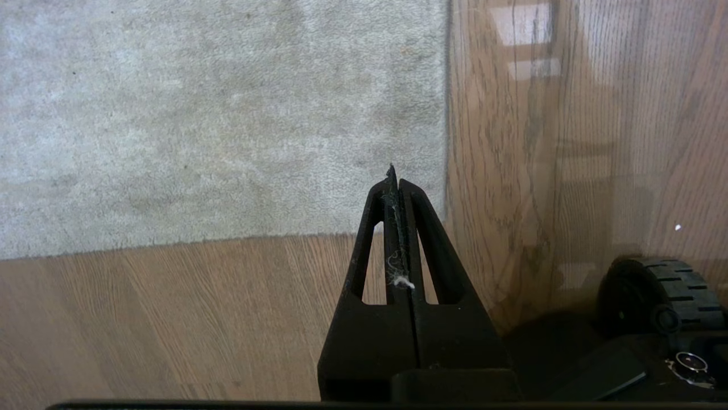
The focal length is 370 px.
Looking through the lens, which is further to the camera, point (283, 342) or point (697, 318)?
point (283, 342)

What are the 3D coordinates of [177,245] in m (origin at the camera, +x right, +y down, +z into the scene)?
(-0.267, 0.053, 0.526)

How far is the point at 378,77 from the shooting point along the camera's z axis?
0.414 m

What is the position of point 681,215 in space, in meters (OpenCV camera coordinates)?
(0.419, 0.010, 0.482)

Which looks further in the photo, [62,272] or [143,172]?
[62,272]

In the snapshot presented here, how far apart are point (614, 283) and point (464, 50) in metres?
0.363

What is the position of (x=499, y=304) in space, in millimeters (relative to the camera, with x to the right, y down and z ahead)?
(201, 144, 549)

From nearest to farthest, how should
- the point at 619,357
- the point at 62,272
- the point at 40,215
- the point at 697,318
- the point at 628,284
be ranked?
the point at 619,357
the point at 697,318
the point at 628,284
the point at 40,215
the point at 62,272

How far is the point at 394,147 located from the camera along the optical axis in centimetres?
44.0

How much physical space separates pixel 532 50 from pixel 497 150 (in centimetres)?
11.7

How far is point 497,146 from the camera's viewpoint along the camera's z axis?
45.6cm

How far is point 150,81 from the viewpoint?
0.431m

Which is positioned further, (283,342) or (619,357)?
(283,342)

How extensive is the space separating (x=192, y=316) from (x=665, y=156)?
2.296 ft

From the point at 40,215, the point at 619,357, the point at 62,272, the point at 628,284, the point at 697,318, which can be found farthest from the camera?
the point at 62,272

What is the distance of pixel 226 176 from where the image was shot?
1.550 ft

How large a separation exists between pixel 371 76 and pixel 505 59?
0.505ft

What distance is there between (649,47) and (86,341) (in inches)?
35.73

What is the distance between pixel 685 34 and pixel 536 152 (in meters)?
0.192

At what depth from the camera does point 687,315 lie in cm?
39.5

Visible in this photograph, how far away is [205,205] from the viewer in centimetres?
49.1

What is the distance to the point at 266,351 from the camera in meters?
0.602

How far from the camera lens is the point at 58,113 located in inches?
17.82
